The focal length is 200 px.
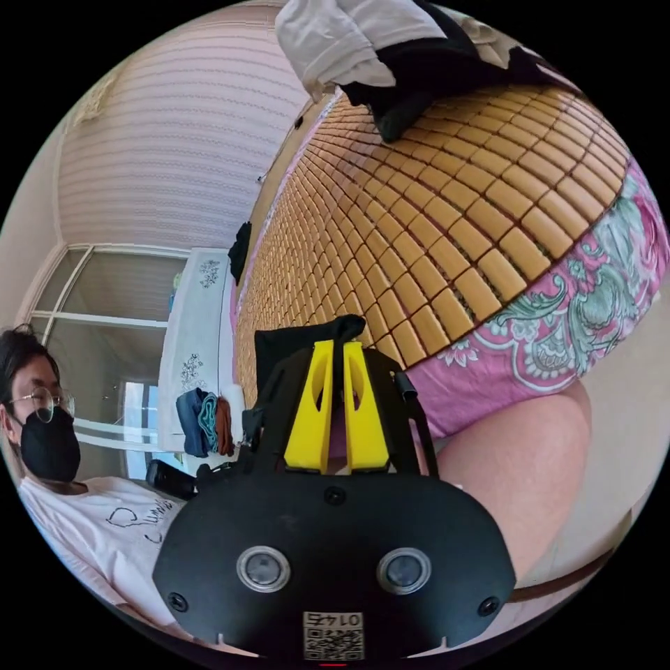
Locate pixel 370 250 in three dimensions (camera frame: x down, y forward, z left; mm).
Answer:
(-112, 225, -43)

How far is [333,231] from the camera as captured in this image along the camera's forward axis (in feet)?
0.99

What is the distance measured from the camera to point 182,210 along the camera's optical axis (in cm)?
128.9

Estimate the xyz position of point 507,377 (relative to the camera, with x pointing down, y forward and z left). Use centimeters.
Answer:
(2.7, 11.4, -13.1)

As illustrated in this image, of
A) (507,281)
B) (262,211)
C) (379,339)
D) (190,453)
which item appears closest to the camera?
(507,281)

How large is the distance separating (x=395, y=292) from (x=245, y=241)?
5.183 feet

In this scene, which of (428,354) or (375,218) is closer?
(428,354)

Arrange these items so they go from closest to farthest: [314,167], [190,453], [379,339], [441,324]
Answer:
[441,324]
[379,339]
[314,167]
[190,453]

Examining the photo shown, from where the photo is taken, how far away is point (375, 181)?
21.6cm

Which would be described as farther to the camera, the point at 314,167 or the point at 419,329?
the point at 314,167

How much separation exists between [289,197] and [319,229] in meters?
0.37

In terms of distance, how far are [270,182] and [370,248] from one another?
136.0 centimetres

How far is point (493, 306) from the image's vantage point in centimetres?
11.4

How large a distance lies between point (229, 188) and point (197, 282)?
930 mm

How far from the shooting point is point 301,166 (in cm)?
52.2

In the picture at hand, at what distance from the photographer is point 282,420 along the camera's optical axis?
0.07 m

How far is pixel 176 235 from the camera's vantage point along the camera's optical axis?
147.0 centimetres

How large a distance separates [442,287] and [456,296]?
0.052 ft

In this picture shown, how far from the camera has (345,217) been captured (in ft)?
0.90

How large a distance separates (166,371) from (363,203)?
1575 mm

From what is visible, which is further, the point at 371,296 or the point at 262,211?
the point at 262,211

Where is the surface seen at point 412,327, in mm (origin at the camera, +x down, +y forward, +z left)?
(-12, 173, -72)

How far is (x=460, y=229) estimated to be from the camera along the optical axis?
131mm
